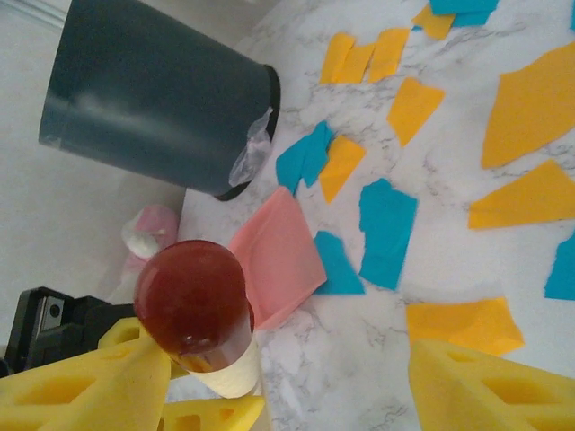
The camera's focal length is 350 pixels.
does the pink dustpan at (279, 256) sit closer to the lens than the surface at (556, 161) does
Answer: No
